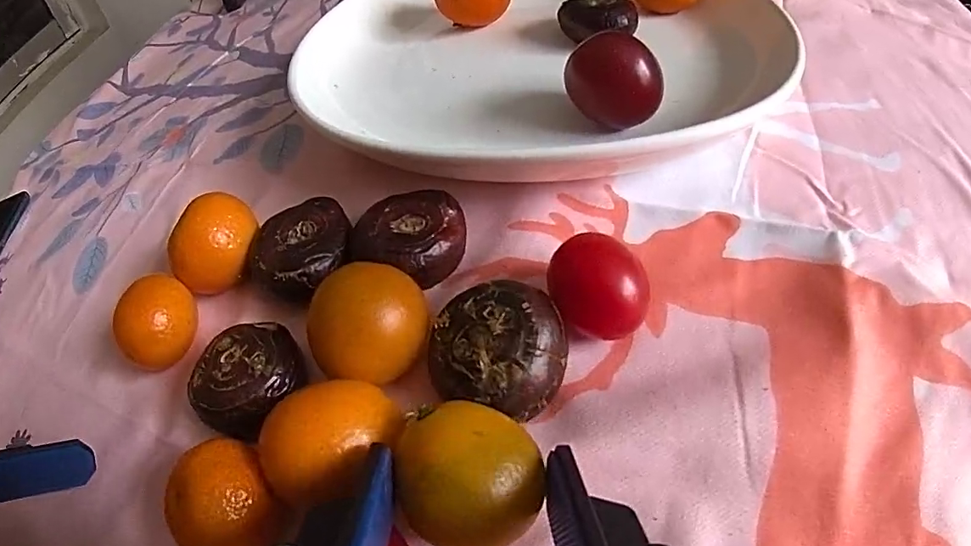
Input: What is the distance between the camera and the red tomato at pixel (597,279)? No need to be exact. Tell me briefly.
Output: Estimated at 6 inches.
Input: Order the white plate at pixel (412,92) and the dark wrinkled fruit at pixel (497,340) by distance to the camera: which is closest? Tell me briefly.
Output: The dark wrinkled fruit is in front.
